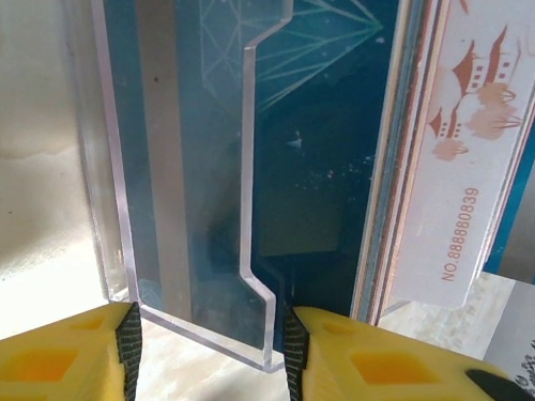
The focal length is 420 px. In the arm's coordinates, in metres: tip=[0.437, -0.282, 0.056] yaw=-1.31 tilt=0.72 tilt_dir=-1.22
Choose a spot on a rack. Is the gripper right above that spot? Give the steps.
Rack: pixel (186, 233)
Going straight down, the gripper lands at: (212, 324)
Error right in the image ≈ -0.003 m
Error up in the image ≈ 0.021 m
Image right, in the arm's axes = (cos(yaw), sin(yaw)) = (cos(-1.31), sin(-1.31)) = (0.258, -0.966)
Image up, in the arm's axes = (-sin(yaw), cos(yaw)) = (0.966, 0.258)
Move = error right × image right + error up × image up = -0.003 × (0.258, -0.966) + 0.021 × (0.966, 0.258) = (0.020, 0.008) m
Goal = tip + move = (0.437, -0.282) + (0.020, 0.008) = (0.457, -0.274) m
Length of the move = √(0.020² + 0.008²) = 0.022 m
Lined up (within 0.02 m)? 0.022 ≥ 0.02, so no
